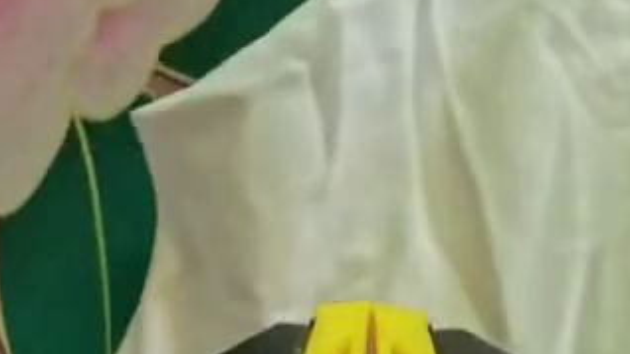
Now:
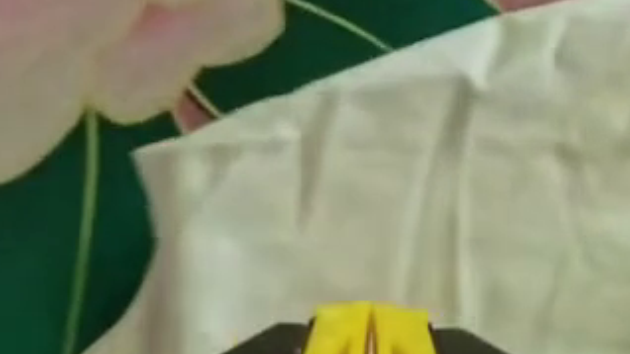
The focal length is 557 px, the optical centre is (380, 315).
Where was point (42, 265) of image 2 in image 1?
[68, 265]
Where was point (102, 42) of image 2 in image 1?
[73, 59]
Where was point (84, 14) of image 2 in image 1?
[51, 43]
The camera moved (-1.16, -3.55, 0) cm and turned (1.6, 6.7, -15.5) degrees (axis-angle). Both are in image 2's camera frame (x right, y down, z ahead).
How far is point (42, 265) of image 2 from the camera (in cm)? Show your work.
Match in image 1: (68, 265)
Lens distortion: too large to triangulate
Depth by eye ≈ 21.2 cm
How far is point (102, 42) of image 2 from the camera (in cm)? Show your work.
Match in image 1: (73, 59)
Lens distortion: too large to triangulate
Depth by eye ≈ 23.4 cm
